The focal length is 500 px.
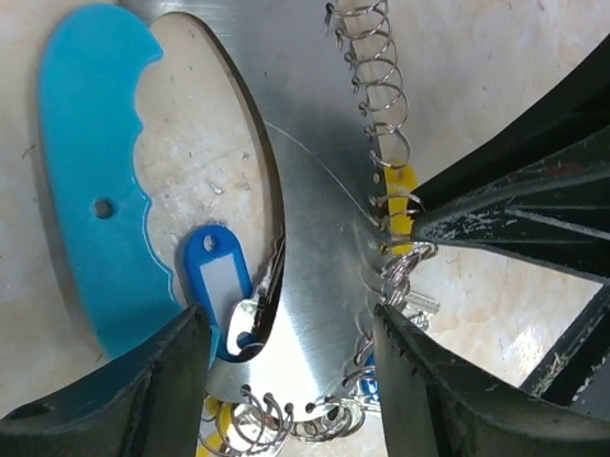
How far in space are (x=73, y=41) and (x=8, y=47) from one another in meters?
0.017

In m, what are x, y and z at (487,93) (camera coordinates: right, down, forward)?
(0.092, -0.068, 0.256)

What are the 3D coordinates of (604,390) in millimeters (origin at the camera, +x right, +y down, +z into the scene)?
(197, 107, 327)

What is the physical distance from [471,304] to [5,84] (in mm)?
216

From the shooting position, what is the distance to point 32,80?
5.42 inches

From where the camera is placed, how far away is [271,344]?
175mm

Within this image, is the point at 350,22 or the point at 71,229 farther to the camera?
the point at 350,22

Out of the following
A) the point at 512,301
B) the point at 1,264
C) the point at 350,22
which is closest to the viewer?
the point at 1,264

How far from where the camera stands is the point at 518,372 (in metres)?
0.275

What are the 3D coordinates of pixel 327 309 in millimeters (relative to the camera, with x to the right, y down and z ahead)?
(9, 31, 190)

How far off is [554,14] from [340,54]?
0.166m

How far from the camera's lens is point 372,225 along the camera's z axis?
0.204 m

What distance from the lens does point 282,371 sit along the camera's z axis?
0.177m

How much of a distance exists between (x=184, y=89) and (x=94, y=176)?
4.4cm

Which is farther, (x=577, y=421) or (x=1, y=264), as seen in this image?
(x=1, y=264)

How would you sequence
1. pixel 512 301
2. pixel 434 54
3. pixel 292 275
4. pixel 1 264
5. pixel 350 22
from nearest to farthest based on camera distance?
pixel 1 264, pixel 292 275, pixel 350 22, pixel 434 54, pixel 512 301

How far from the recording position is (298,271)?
7.21 inches

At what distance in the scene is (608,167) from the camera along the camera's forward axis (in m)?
0.149

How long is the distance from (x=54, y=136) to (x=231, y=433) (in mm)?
111

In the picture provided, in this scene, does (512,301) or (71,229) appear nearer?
(71,229)

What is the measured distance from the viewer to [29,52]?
0.137 metres

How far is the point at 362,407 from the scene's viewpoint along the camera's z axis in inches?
8.05
